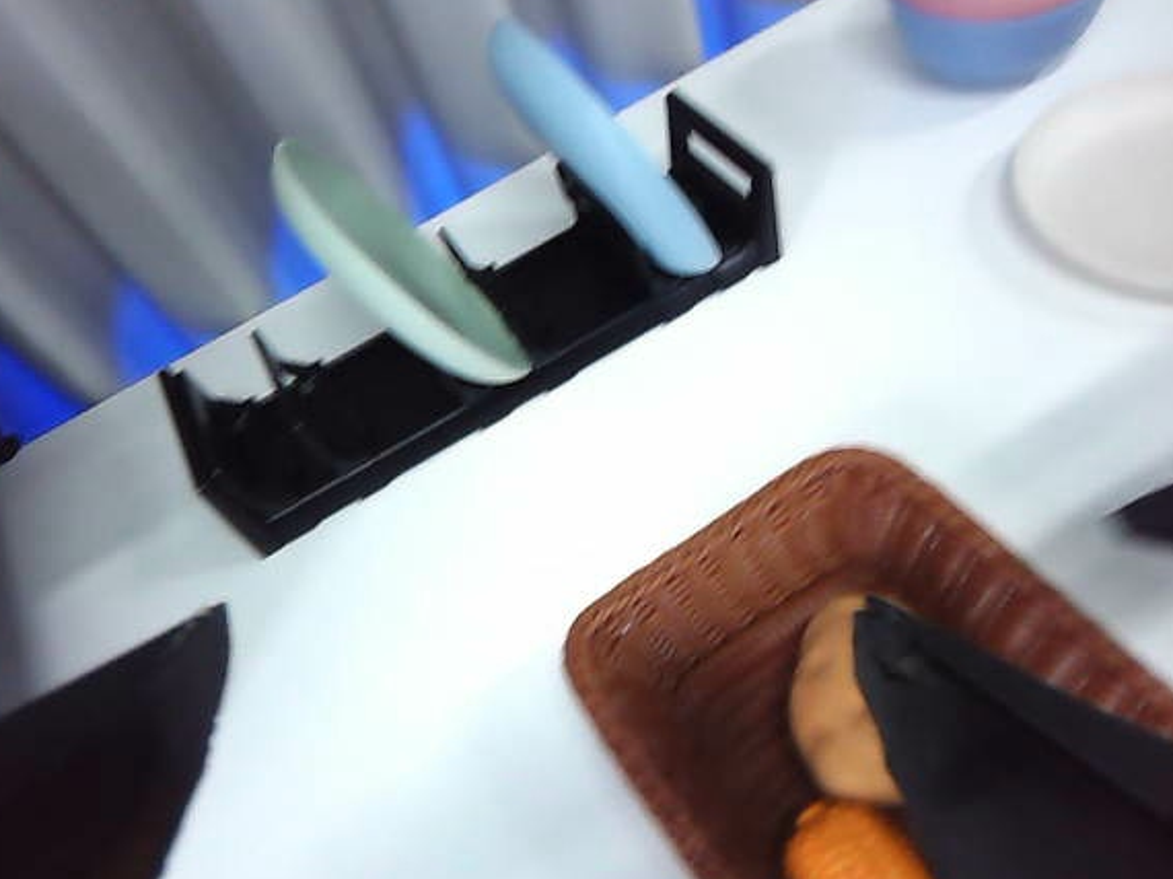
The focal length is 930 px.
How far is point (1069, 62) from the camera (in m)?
0.695
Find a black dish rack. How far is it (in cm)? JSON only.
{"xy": [466, 392], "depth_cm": 60.6}
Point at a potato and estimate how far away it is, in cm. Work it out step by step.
Pixel: (834, 700)
Edge pixels: (817, 612), (852, 799)
Span in the image = sqrt((852 - 817)^2 + (799 - 612)^2) = 190 px
Physical span: about 8.4 cm
Depth = focal length * physical span / span in the image = 930 * 8.4 / 190 = 41.1 cm
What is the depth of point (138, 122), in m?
0.618
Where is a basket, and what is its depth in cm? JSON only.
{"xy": [673, 647], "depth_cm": 47.6}
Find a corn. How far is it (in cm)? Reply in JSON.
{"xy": [869, 873], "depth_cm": 36.1}
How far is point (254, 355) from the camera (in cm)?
73.7
